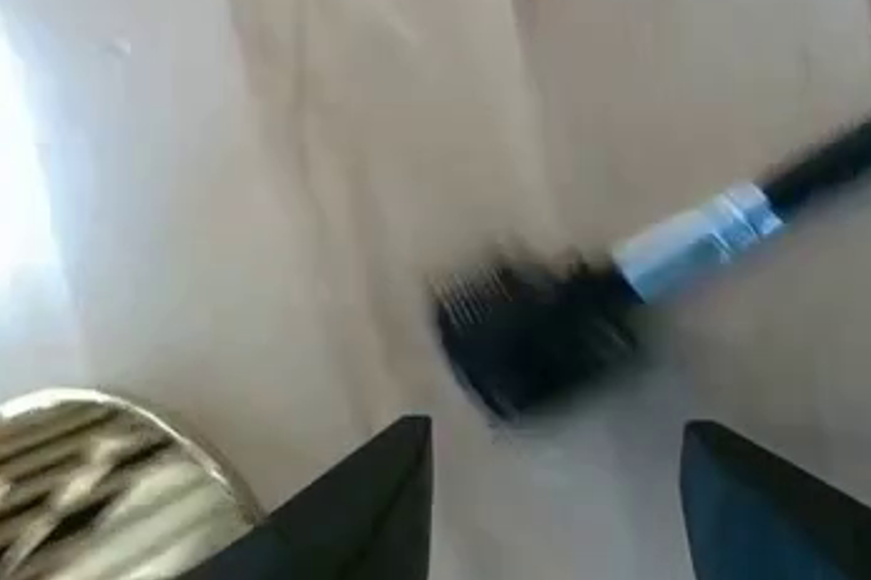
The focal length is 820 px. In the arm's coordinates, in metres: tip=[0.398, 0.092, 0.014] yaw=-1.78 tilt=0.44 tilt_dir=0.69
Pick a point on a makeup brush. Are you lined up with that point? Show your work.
Makeup brush: at (533, 315)
Spot straight below the gripper: (579, 459)
Error right in the picture ≈ -0.005 m
Error up in the picture ≈ 0.020 m
Picture right, in the arm's axes = (cos(yaw), sin(yaw)) = (cos(-1.78), sin(-1.78)) = (-0.208, -0.978)
Picture up, in the arm's axes = (-sin(yaw), cos(yaw)) = (0.978, -0.208)
Move = error right × picture right + error up × picture up = -0.005 × (-0.208, -0.978) + 0.020 × (0.978, -0.208) = (0.021, 0.001) m
New position = tip + move = (0.398, 0.092) + (0.021, 0.001) = (0.419, 0.093) m
Distance to move = √(0.021² + 0.001²) = 0.021 m
Lined up (within 0.02 m)? 0.021 ≥ 0.02, so no
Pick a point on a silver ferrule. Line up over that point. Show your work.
Silver ferrule: at (696, 242)
Spot straight below the gripper: (579, 459)
Error right in the picture ≈ 0.016 m
Error up in the picture ≈ 0.030 m
Picture right, in the arm's axes = (cos(yaw), sin(yaw)) = (cos(-1.78), sin(-1.78)) = (-0.208, -0.978)
Picture up, in the arm's axes = (-sin(yaw), cos(yaw)) = (0.978, -0.208)
Move = error right × picture right + error up × picture up = 0.016 × (-0.208, -0.978) + 0.030 × (0.978, -0.208) = (0.026, -0.022) m
New position = tip + move = (0.398, 0.092) + (0.026, -0.022) = (0.424, 0.070) m
Distance to move = √(0.026² + (-0.022)²) = 0.034 m
Lined up before the move (within 0.02 m)? 0.034 ≥ 0.02, so no
